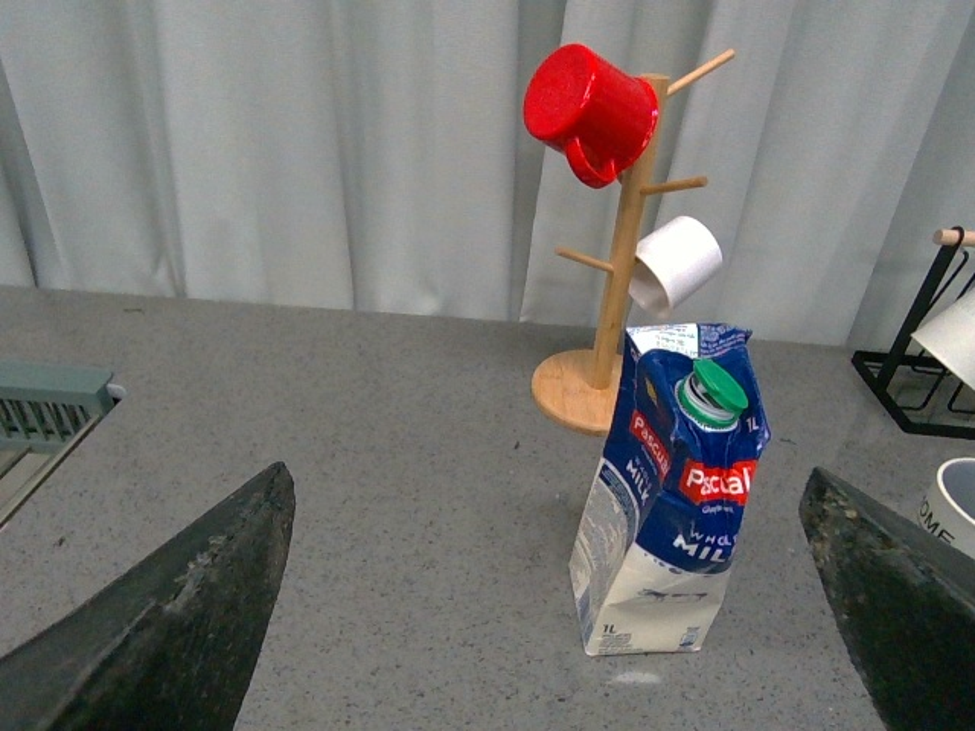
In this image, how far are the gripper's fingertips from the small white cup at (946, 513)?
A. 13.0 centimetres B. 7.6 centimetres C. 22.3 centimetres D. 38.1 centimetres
D
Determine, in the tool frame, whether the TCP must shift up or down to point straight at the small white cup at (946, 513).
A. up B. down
B
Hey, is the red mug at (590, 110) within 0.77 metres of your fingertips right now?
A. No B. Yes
B
